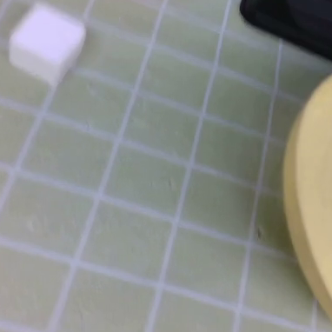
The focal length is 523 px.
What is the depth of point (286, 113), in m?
0.387
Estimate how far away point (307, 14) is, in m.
0.404
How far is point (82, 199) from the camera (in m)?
0.306
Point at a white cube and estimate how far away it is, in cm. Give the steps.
Location: (47, 42)
Edges: (27, 73), (63, 13)
Span in pixels = √((63 − 27)² + (73 − 13)²) = 70 px
Real span ≈ 4.4 cm
Distance from the camera = focal length × real span / span in pixels = 523 × 4.4 / 70 = 32.9 cm
